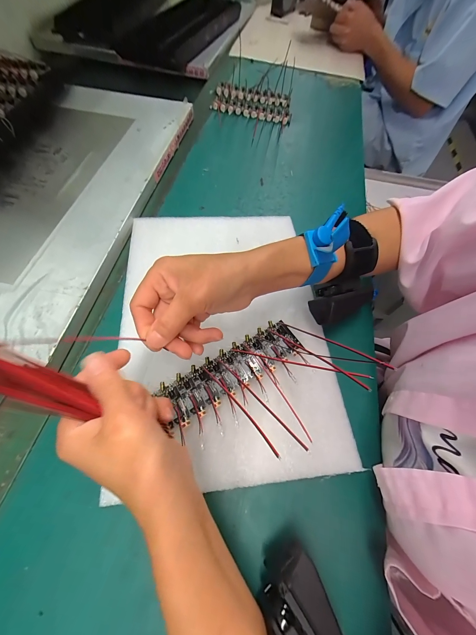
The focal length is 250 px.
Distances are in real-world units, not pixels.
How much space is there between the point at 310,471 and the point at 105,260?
0.305m

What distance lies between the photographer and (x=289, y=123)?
0.508 m

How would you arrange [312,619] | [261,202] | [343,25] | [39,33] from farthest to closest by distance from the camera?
[343,25], [39,33], [261,202], [312,619]

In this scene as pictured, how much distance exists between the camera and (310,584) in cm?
15.7

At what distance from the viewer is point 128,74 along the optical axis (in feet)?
1.875

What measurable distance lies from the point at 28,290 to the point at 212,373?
219 millimetres

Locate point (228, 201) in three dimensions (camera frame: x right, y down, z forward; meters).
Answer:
(-0.014, -0.179, 0.381)

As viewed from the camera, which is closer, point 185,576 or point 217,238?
point 185,576

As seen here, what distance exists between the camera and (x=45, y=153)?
1.229 ft

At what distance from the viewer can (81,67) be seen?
23.86 inches

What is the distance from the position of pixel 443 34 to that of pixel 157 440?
3.467 ft

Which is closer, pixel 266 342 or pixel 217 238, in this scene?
pixel 266 342

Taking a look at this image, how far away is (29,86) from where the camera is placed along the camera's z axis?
0.394m

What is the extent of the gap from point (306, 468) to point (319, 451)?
0.019 m

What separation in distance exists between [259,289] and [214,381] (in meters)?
0.100

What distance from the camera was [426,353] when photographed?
220mm

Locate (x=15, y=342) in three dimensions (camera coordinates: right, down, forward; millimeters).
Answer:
(-212, 24, 235)

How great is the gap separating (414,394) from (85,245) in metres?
0.378

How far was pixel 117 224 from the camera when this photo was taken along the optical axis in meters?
0.317

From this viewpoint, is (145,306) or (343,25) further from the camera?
(343,25)

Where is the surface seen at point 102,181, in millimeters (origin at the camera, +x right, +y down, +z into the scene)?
(-198, -197, 358)

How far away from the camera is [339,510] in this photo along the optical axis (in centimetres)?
21.2

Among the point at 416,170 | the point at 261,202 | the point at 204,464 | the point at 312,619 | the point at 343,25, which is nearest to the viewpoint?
the point at 312,619
